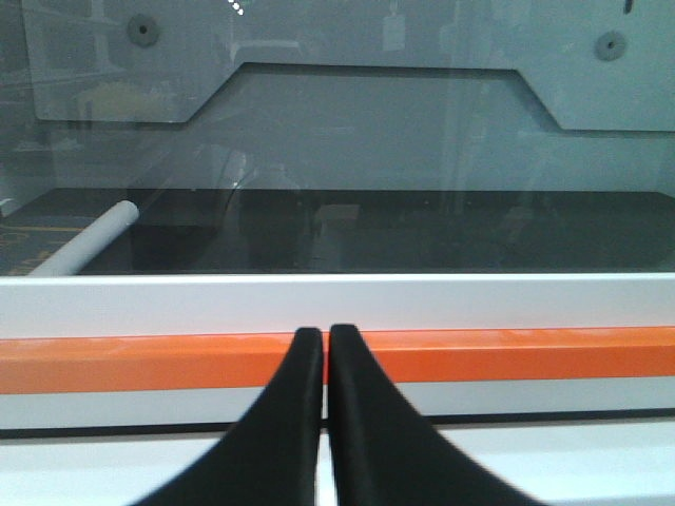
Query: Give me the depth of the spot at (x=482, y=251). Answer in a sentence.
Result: The camera is 725 millimeters from the spot at (x=482, y=251).
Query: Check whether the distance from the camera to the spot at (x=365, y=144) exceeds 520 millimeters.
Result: Yep
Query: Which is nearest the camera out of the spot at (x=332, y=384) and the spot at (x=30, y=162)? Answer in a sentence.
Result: The spot at (x=332, y=384) is closer to the camera.
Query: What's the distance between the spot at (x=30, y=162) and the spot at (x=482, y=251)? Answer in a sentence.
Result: I'd say 752 millimeters.
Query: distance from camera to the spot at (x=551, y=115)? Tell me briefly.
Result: About 1012 millimeters.
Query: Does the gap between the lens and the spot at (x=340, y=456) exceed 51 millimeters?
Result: Yep
